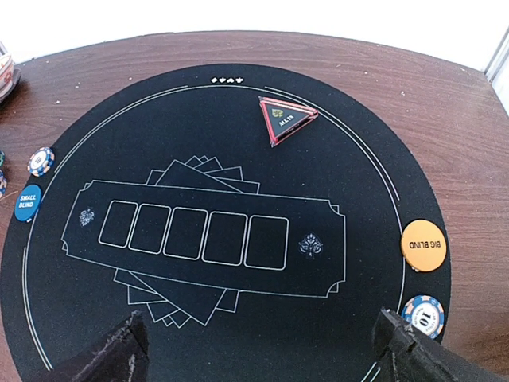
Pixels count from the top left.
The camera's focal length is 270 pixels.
<question>how far in front of the tool tip is the teal poker chip seen at (423,310), along the approach
Options: 60 millimetres | 38 millimetres | 23 millimetres</question>
<answer>60 millimetres</answer>
<question>Which way should I jog the tool to line it up with the orange BIG BLIND button seen at (423,240), left or right?
Options: left | right</question>
<answer>right</answer>
<question>How far away along the pointing direction is the blue button seen at (29,199) from the gripper fingertips?
Options: 249 millimetres | 155 millimetres</question>
<answer>155 millimetres</answer>
<question>Find the left/right offset of the teal poker chip seen at (423,310) relative to the tips of the gripper.
Options: right: 133 millimetres | left: 133 millimetres</question>
<answer>right: 133 millimetres</answer>
